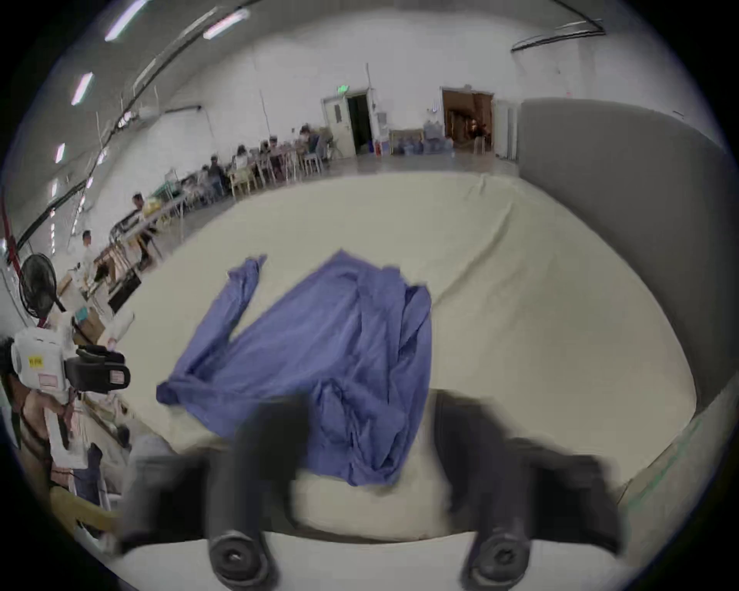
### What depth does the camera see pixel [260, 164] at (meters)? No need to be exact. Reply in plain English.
Pixel [260, 164] has a depth from the camera of 4.51 meters.

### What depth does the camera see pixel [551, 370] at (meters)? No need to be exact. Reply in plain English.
Pixel [551, 370] has a depth from the camera of 0.24 meters.

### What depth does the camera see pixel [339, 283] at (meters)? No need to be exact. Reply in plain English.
Pixel [339, 283] has a depth from the camera of 0.45 meters.

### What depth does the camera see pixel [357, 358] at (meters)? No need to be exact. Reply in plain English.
Pixel [357, 358] has a depth from the camera of 0.31 meters.

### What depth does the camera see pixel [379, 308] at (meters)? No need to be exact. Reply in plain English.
Pixel [379, 308] has a depth from the camera of 0.38 meters.

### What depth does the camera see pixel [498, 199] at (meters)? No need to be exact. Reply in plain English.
Pixel [498, 199] has a depth from the camera of 0.76 meters.

